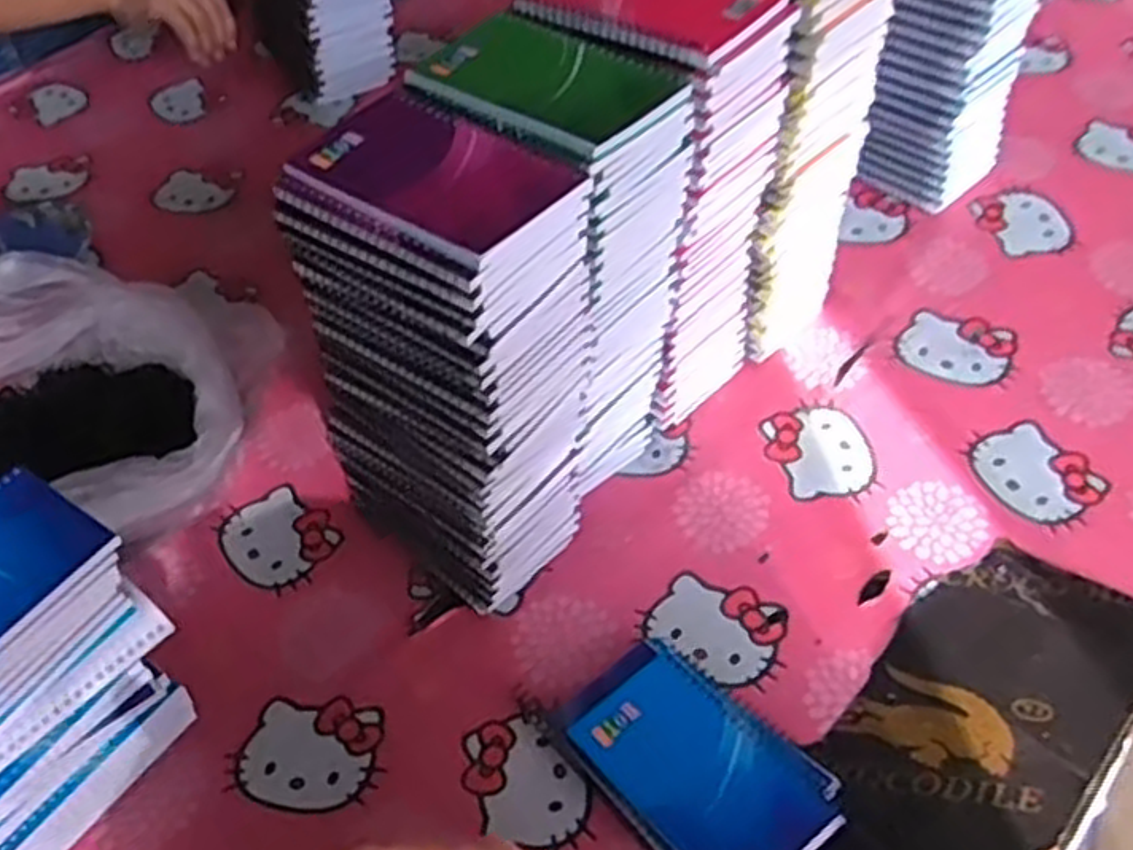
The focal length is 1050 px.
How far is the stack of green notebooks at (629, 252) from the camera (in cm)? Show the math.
Opposite edges: (464, 32), (642, 449)
Real size ≈ 27.9 cm
Size in the image = √((642 − 464)² + (449 − 32)²) = 453 px
Depth = focal length × real size ÷ size in the image = 1050 × 27.9 ÷ 453 = 64.7 cm
